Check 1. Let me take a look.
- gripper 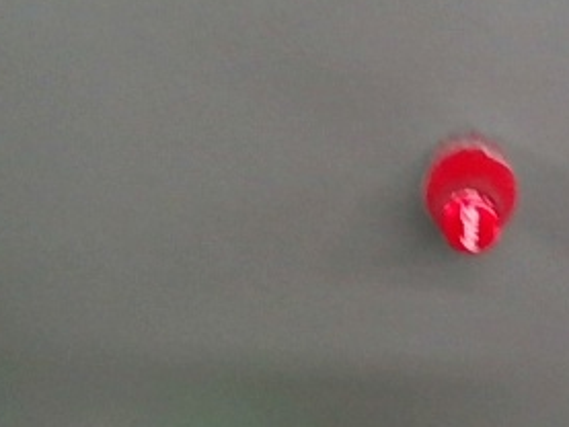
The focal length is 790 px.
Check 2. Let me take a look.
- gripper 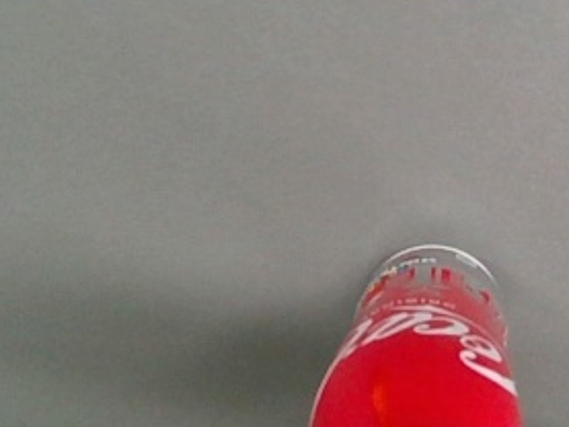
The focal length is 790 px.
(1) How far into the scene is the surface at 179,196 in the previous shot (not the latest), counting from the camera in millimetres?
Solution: Approximately 574 mm.
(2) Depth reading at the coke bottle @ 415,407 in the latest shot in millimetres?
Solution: Close to 154 mm.
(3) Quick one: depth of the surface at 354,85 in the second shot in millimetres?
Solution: Maybe 293 mm.
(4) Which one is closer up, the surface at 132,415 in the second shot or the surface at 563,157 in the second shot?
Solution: It looks like the surface at 563,157 in the second shot is nearer.
